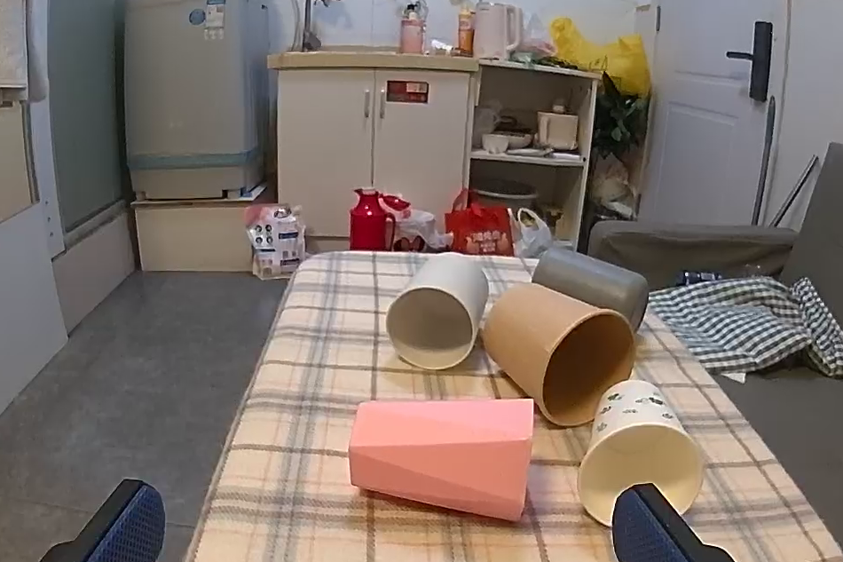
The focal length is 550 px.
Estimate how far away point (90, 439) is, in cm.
106.8
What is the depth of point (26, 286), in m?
1.212
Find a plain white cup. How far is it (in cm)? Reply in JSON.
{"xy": [439, 310], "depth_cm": 42.1}
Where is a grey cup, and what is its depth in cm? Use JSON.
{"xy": [590, 285], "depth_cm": 47.0}
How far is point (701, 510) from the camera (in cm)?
28.7
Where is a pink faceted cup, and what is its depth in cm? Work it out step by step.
Position in the image: (441, 458)
Endpoints: (350, 440), (530, 462)
Apparent size = sqrt((530 - 350)**2 + (462 - 440)**2) = 181 px
Real size ~ 9.4 cm
Distance = focal length * real size / apparent size = 550 * 9.4 / 181 = 28.6 cm
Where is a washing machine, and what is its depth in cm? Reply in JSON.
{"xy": [195, 88], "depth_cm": 166.7}
